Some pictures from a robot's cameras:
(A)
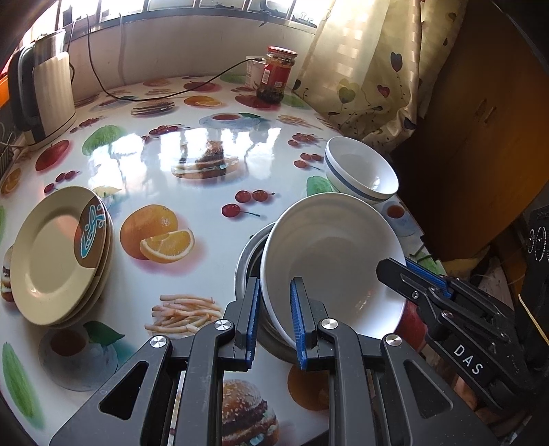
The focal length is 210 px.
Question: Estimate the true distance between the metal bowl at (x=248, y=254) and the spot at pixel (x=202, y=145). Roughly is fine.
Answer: 0.20 metres

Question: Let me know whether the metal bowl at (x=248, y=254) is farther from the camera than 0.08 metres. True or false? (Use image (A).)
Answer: true

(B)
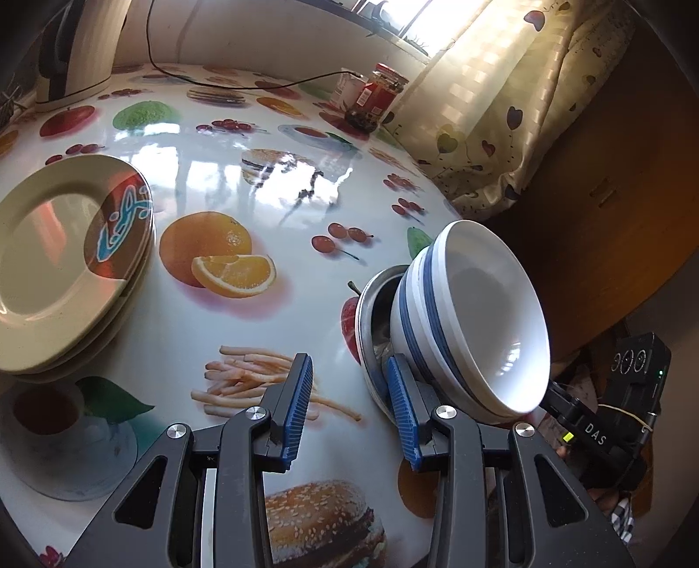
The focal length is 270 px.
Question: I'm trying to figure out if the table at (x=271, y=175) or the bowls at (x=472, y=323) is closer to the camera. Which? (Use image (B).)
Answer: the bowls

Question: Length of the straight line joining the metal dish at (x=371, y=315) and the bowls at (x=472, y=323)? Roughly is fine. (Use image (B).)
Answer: 0.07 metres

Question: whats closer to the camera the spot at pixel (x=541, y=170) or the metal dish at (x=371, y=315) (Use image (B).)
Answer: the metal dish at (x=371, y=315)

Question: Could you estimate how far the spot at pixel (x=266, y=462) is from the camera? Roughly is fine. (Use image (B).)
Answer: 0.06 metres

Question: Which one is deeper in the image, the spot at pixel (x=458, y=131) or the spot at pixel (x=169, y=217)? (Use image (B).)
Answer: the spot at pixel (x=458, y=131)

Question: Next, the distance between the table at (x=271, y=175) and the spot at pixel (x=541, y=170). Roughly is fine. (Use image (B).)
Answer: 1.06 metres

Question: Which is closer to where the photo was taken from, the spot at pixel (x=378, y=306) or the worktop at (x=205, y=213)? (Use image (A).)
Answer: the spot at pixel (x=378, y=306)

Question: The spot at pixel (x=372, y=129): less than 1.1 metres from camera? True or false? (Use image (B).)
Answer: true

